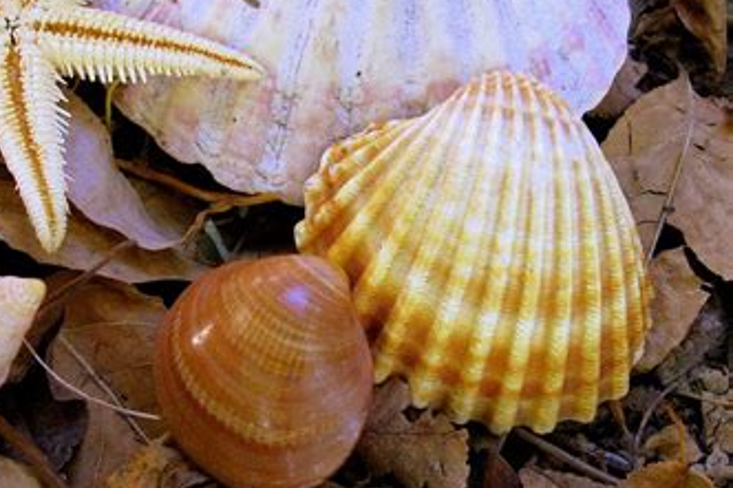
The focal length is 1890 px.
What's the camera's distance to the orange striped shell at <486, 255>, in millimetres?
Somewhere near 346 mm.
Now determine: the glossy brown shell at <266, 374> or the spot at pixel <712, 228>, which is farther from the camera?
the spot at pixel <712, 228>
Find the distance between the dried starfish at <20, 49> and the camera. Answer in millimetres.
368 mm, roughly.
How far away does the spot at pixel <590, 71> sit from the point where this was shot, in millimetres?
Roughly 379 mm.
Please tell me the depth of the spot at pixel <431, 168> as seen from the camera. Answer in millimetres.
Close to 349 mm.
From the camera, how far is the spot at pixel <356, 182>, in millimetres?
Around 355 mm.
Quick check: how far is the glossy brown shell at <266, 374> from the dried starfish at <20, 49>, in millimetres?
approx 84 mm
